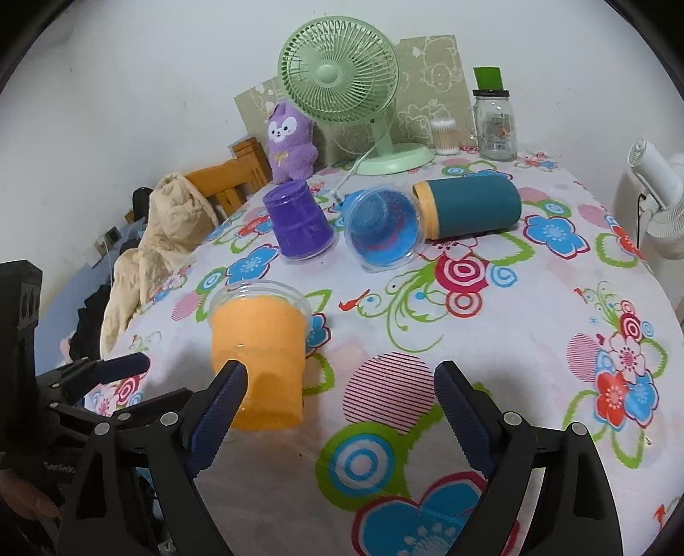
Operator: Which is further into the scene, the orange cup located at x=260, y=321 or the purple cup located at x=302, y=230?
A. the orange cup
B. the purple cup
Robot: B
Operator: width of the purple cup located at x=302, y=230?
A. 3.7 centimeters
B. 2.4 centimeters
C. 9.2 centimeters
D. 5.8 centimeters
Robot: D
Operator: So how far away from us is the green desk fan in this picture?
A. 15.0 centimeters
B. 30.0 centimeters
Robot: B
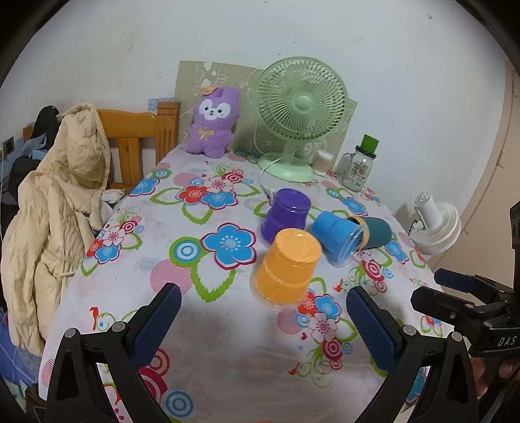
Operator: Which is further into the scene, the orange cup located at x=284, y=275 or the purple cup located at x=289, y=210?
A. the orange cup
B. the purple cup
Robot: B
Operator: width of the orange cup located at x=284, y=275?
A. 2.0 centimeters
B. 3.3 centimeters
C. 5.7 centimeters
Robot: C
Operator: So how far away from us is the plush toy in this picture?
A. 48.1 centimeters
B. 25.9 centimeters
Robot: A
